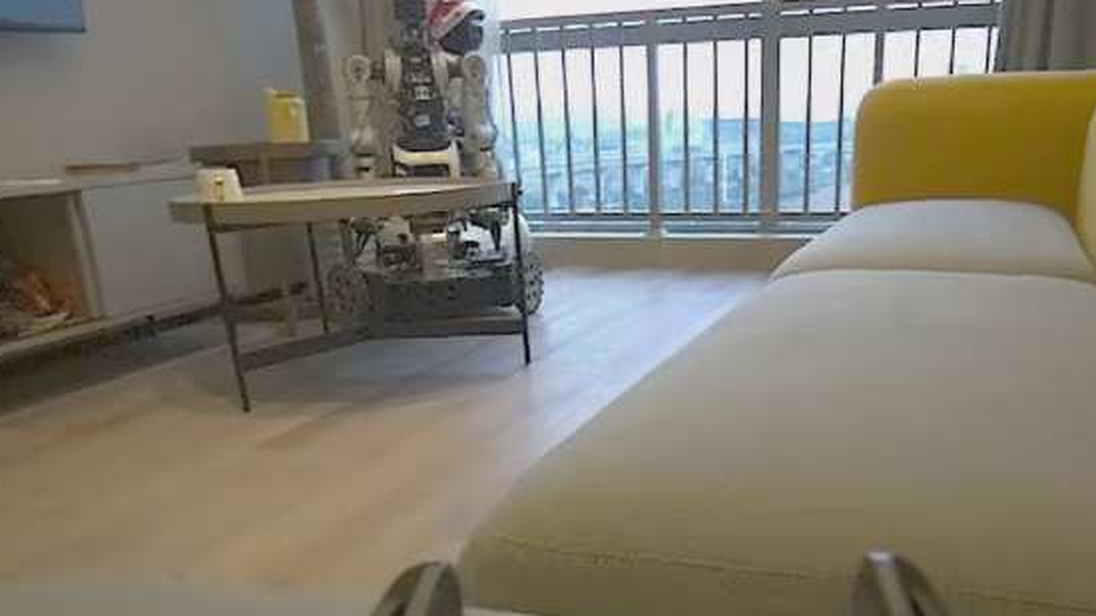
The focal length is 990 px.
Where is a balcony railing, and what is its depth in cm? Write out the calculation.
Pixel: (662, 138)
Opposite edges: (744, 4), (758, 231)
Size in pixels = √((758 - 744)² + (231 - 4)²) = 227 px
Actual size ≈ 75.0 cm
Distance = focal length · actual size / size in pixels = 990 · 75.0 / 227 = 327.1 cm
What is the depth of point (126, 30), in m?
2.593
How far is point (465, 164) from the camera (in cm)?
269.8
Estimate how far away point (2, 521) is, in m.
1.589
